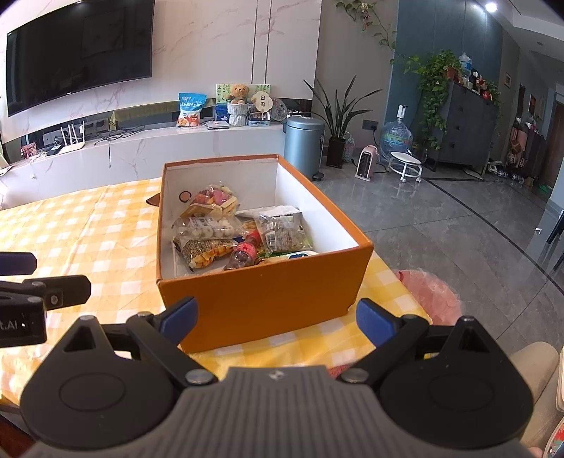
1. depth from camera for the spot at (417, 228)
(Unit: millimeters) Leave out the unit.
1300
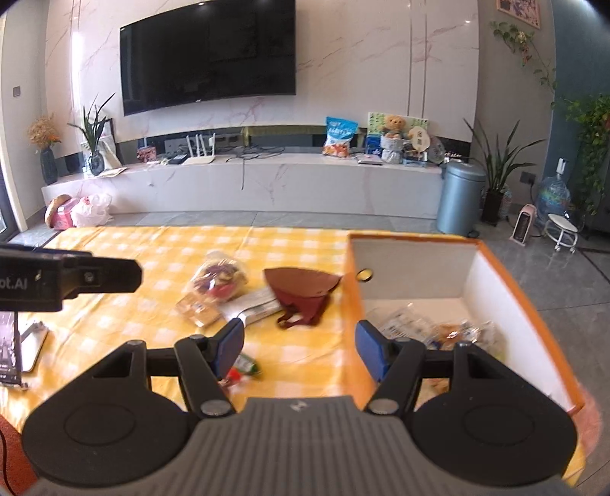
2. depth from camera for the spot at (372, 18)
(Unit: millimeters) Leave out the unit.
1198
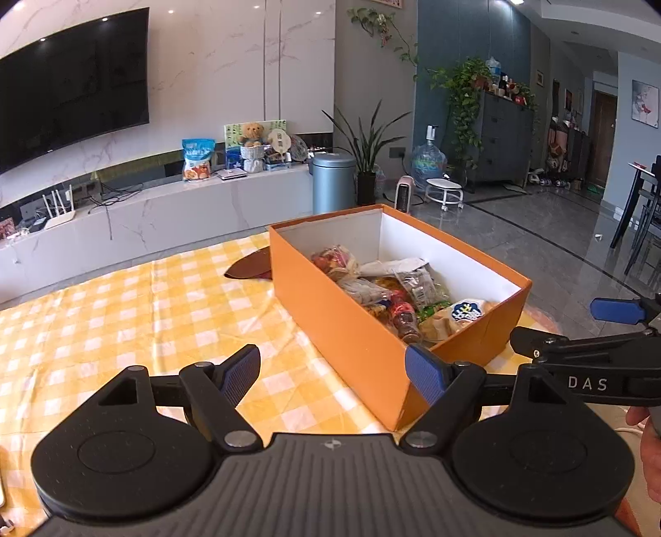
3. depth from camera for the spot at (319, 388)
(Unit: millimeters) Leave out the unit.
326
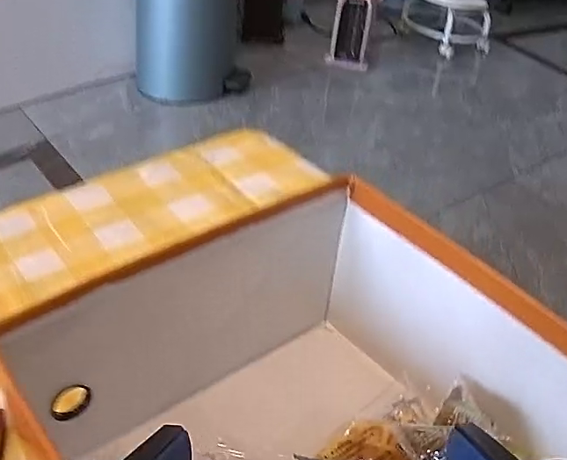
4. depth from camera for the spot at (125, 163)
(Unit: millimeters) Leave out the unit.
1292
